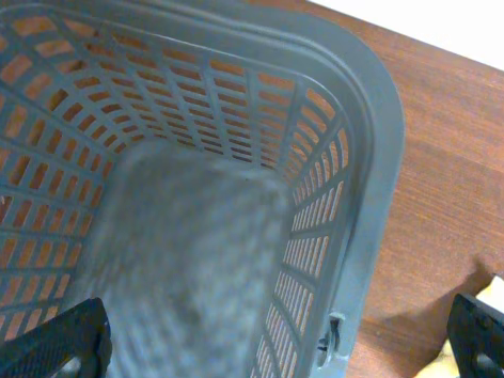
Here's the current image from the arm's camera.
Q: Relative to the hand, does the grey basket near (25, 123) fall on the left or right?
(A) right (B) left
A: (B) left
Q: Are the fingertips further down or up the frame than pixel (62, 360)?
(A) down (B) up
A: (B) up
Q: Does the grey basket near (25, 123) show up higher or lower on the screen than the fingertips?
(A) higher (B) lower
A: (A) higher
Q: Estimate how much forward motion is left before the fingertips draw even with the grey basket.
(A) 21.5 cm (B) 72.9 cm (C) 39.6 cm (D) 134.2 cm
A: (A) 21.5 cm
